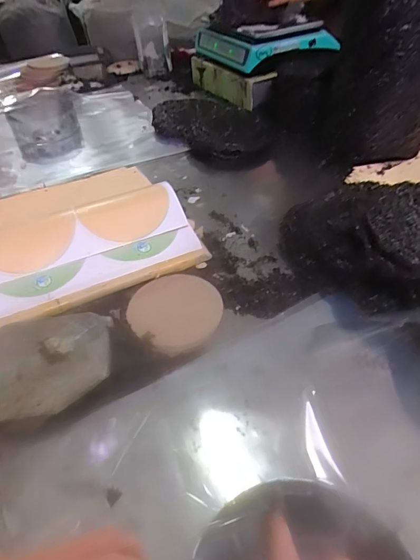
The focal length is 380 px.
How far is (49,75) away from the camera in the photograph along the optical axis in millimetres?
1271

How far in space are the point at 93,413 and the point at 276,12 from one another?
1.153m

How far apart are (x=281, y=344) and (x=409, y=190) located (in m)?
0.300

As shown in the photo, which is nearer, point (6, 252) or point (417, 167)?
point (6, 252)

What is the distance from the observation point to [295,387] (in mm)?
458

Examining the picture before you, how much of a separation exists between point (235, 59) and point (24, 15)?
6.426ft

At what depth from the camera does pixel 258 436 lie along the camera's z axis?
0.423 m

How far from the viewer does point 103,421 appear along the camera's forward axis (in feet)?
1.415

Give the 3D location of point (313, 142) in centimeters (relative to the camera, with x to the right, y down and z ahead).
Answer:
(25.6, -34.1, 93.2)

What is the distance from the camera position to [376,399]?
45.2 centimetres

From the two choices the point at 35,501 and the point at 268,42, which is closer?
the point at 35,501

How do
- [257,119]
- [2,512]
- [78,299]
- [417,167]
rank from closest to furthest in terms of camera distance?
[2,512], [78,299], [417,167], [257,119]

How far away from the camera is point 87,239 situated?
23.62 inches

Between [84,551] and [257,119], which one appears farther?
[257,119]

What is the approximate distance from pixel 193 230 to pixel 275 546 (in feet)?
1.480

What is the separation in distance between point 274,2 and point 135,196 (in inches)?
30.80

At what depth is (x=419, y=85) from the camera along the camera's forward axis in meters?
0.698

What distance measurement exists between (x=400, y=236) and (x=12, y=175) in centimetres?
98.2

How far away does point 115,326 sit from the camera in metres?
0.516

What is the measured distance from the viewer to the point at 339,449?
0.409m

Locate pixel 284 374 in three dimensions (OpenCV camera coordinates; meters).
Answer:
(0.094, 0.119, 0.473)

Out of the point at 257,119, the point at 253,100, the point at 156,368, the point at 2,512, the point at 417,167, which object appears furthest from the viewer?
the point at 253,100

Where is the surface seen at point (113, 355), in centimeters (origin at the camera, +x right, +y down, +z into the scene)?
(-12.4, 9.7, 48.3)
